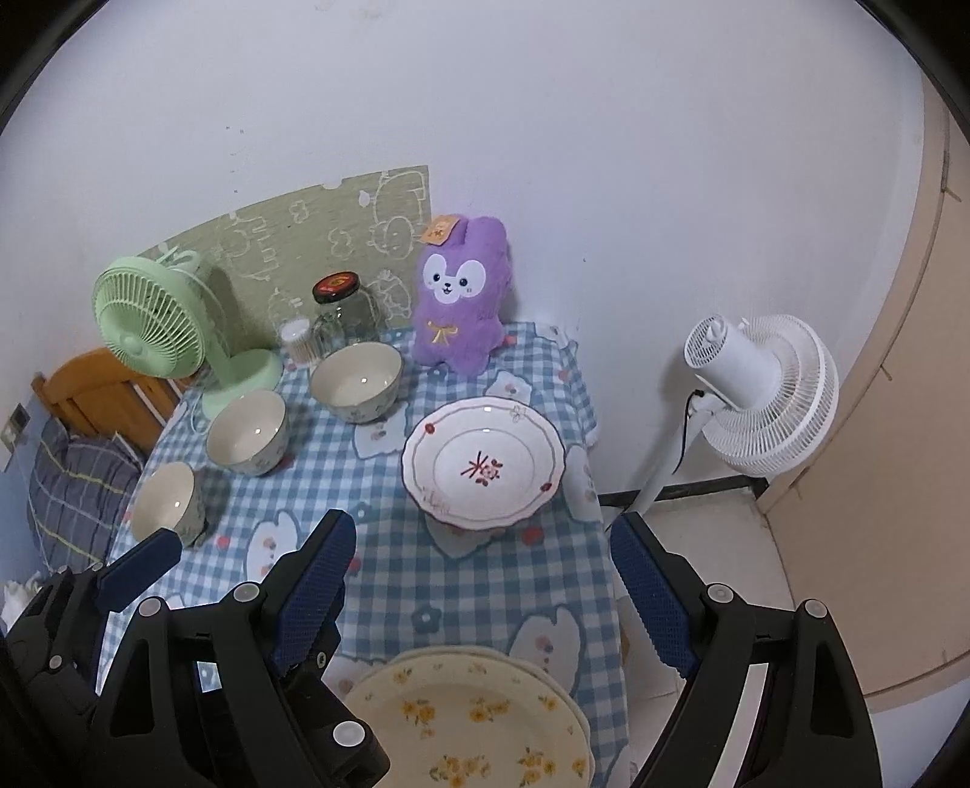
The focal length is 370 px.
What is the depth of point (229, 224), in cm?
43.9
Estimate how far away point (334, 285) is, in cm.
47.9
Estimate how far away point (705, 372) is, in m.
0.481
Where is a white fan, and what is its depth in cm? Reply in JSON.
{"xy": [765, 408], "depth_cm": 46.2}
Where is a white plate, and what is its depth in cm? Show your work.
Pixel: (486, 460)
Edge pixels: (403, 475), (564, 451)
Size in the image = √((564 − 403)² + (475 − 451)²) = 163 px
True size ≈ 17.5 cm
Depth = focal length × true size ÷ size in the image = 370 × 17.5 ÷ 163 = 39.7 cm
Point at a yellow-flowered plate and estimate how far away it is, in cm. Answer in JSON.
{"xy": [453, 721], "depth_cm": 23.3}
